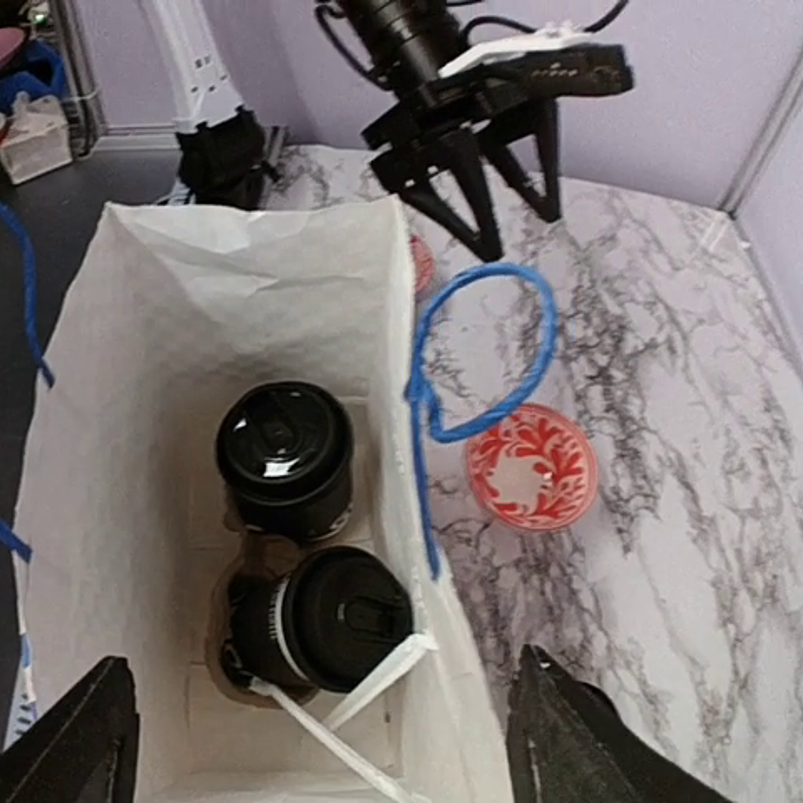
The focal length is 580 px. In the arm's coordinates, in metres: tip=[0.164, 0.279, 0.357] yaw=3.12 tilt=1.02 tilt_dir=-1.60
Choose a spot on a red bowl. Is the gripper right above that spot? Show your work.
Red bowl: at (534, 472)
Going straight down, the gripper lands at: (310, 718)
Gap right in the picture ≈ 0.197 m
Gap up in the picture ≈ 0.196 m
Picture right, in the arm's axes = (cos(yaw), sin(yaw)) = (cos(3.12), sin(3.12)) = (-1.000, 0.022)
Picture up, in the arm's axes = (-sin(yaw), cos(yaw)) = (-0.022, -1.000)
Move = gap right · picture right + gap up · picture up = 0.197 · (-1.000, 0.022) + 0.196 · (-0.022, -1.000) = (-0.201, -0.192) m
Target = tip + move = (0.164, 0.279) + (-0.201, -0.192) = (-0.037, 0.087) m
Length of the move = √((-0.201)² + (-0.192)²) = 0.278 m
Lined up (within 0.02 m)? 0.278 ≥ 0.02, so no
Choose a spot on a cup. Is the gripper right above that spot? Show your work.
Cup: at (285, 442)
Going straight down, the gripper lands at: (310, 718)
Gap right in the picture ≈ -0.016 m
Gap up in the picture ≈ 0.160 m
Picture right, in the arm's axes = (cos(yaw), sin(yaw)) = (cos(3.12), sin(3.12)) = (-1.000, 0.022)
Picture up, in the arm's axes = (-sin(yaw), cos(yaw)) = (-0.022, -1.000)
Move = gap right · picture right + gap up · picture up = -0.016 · (-1.000, 0.022) + 0.160 · (-0.022, -1.000) = (0.012, -0.160) m
Target = tip + move = (0.164, 0.279) + (0.012, -0.160) = (0.176, 0.119) m
Length of the move = √(0.012² + (-0.160)²) = 0.160 m
Lined up (within 0.02 m)? 0.160 ≥ 0.02, so no
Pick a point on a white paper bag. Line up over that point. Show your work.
White paper bag: at (194, 305)
Going straight down, the gripper lands at: (310, 718)
Gap right in the picture ≈ -0.069 m
Gap up in the picture ≈ 0.216 m
Picture right, in the arm's axes = (cos(yaw), sin(yaw)) = (cos(3.12), sin(3.12)) = (-1.000, 0.022)
Picture up, in the arm's axes = (-sin(yaw), cos(yaw)) = (-0.022, -1.000)
Move = gap right · picture right + gap up · picture up = -0.069 · (-1.000, 0.022) + 0.216 · (-0.022, -1.000) = (0.064, -0.218) m
Target = tip + move = (0.164, 0.279) + (0.064, -0.218) = (0.228, 0.061) m
Length of the move = √(0.064² + (-0.218)²) = 0.227 m
Lined up before the move (within 0.02 m)? 0.227 ≥ 0.02, so no
